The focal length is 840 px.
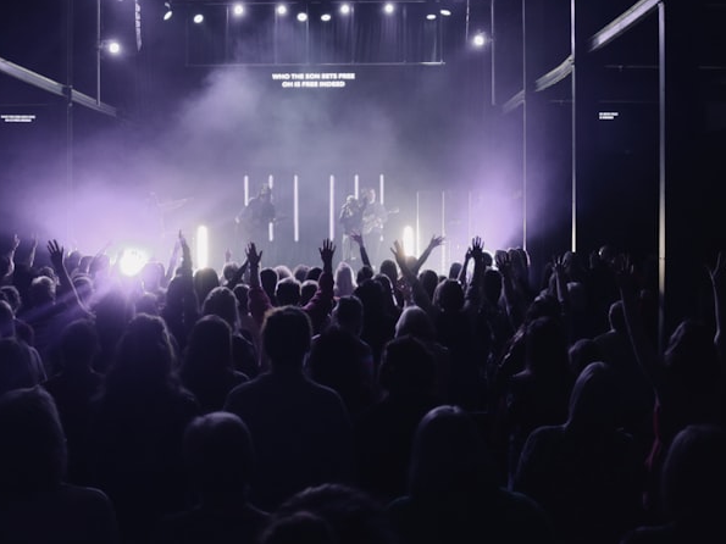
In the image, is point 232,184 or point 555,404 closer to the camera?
point 555,404

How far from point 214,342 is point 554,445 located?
4.98 ft

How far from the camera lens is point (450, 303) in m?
4.91

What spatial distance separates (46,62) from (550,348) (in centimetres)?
1368

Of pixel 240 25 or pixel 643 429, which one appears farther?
pixel 240 25

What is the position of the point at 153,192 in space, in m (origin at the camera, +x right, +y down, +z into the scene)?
(-4.73, -1.80, 18.58)

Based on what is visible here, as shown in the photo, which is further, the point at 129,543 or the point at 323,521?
the point at 129,543

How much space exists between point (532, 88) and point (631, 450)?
35.3 ft

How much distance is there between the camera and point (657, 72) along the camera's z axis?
47.0 ft

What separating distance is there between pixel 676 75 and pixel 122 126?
13.1m

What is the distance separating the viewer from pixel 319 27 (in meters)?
18.3

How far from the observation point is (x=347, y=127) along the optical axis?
19.3 meters

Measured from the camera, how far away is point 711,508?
6.44 feet

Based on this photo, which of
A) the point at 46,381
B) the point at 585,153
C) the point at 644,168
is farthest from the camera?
the point at 644,168

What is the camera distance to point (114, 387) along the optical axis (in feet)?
9.77

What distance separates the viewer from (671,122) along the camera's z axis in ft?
23.1

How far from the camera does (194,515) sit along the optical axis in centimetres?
212

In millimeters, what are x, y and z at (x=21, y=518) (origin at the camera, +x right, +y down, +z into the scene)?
(-864, 624, 2097)

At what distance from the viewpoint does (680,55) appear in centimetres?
709

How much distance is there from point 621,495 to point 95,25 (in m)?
14.6

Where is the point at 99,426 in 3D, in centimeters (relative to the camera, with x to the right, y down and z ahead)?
(-92, 54, 291)

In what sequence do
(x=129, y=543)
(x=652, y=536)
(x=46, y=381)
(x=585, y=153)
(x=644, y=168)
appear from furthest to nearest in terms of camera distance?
(x=644, y=168) → (x=585, y=153) → (x=46, y=381) → (x=129, y=543) → (x=652, y=536)

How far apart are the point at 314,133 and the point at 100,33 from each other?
5485mm
